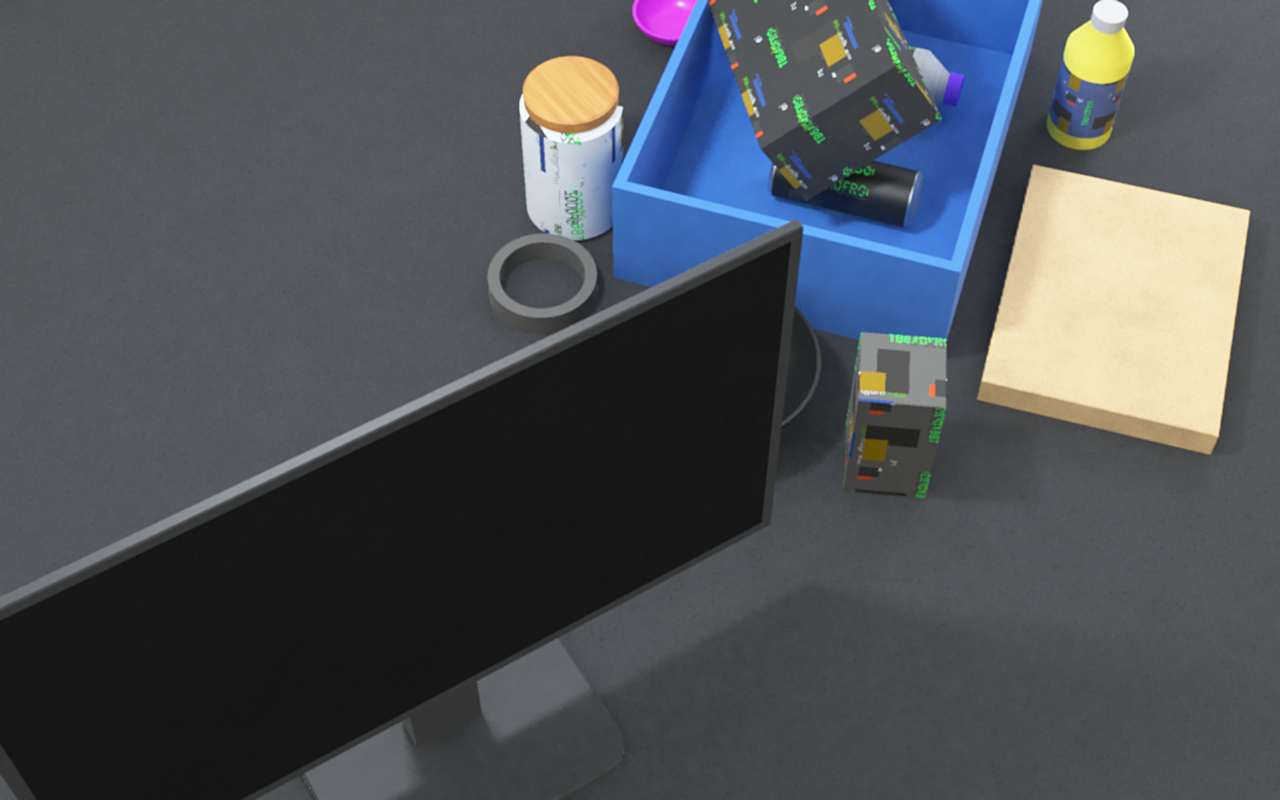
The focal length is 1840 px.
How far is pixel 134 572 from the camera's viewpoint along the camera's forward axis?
1008 mm

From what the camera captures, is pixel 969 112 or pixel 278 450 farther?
pixel 969 112

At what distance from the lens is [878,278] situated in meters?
1.539

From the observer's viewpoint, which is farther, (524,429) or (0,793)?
(0,793)

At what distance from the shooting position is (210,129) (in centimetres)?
175.9

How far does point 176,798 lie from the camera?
47.72 inches

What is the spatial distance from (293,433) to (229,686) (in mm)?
433

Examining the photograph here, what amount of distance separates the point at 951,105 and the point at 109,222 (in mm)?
802

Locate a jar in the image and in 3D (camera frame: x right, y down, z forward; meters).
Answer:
(571, 146), at (-0.059, -0.217, 1.572)

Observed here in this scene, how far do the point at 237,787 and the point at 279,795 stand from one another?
119mm

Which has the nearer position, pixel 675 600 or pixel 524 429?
pixel 524 429

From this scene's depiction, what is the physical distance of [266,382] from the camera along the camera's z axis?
158.3 centimetres

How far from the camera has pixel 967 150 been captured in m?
1.740

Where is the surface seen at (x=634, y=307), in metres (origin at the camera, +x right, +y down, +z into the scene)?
(-0.003, -0.055, 1.089)

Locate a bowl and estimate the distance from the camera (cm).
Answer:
(662, 18), 184.4 cm

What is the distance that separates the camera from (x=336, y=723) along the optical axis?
1.257 meters

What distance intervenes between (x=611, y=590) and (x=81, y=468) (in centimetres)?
49.1

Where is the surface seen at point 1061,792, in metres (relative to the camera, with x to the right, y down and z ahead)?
(0.313, 0.291, 1.364)

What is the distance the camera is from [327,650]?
118.1 cm
